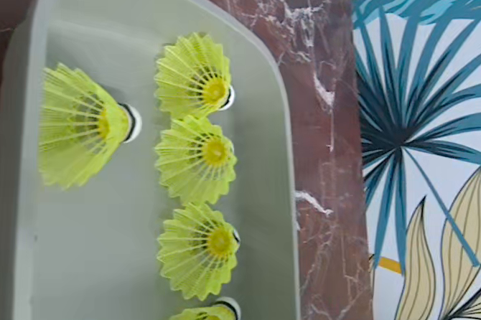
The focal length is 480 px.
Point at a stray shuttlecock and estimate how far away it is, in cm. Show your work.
Location: (191, 69)
Opposite edges: (156, 81), (229, 70)
Apparent span = √((229 - 156)² + (81 - 70)²) = 74 px
Actual span ≈ 5.9 cm
Distance = focal length × actual span / apparent span = 480 × 5.9 / 74 = 38.3 cm
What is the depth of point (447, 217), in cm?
72.5
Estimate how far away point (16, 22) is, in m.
0.293
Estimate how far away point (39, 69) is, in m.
0.231
